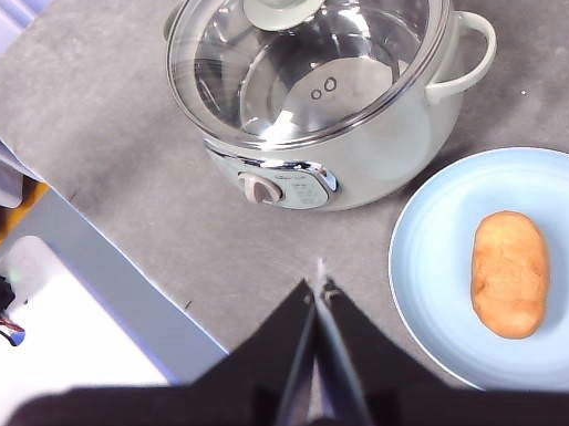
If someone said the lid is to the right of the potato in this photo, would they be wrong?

Yes.

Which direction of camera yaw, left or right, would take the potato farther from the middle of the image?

Left.

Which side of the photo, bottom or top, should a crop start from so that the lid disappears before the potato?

Top.

